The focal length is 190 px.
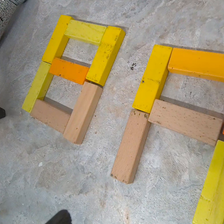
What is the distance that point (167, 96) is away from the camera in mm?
260

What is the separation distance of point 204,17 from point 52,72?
10.79 inches

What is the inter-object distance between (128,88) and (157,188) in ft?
0.465

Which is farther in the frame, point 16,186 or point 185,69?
point 16,186

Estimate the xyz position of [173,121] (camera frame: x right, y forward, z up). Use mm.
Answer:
(78, 231, -11)

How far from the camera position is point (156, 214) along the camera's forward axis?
0.235 meters

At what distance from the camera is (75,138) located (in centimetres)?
31.6

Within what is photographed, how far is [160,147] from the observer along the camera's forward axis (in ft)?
0.817

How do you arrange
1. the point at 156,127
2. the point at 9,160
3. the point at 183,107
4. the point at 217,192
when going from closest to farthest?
the point at 217,192 → the point at 183,107 → the point at 156,127 → the point at 9,160

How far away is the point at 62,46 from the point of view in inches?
15.38

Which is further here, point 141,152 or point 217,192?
point 141,152

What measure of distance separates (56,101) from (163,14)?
0.233 metres

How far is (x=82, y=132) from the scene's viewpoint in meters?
0.319

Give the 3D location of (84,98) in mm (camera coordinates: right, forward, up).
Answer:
(-40, 323, 19)

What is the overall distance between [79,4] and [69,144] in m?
0.261

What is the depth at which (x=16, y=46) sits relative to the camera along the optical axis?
0.493m

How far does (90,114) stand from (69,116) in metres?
0.037

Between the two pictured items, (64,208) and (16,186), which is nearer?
(64,208)

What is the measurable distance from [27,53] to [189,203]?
42.6cm

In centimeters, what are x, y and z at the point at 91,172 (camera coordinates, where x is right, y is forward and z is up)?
(-2.6, 30.3, -8.5)

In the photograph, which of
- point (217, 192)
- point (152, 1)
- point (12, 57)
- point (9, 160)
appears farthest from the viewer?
point (12, 57)

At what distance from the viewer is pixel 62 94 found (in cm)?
37.4

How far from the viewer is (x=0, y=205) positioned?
39.6 centimetres
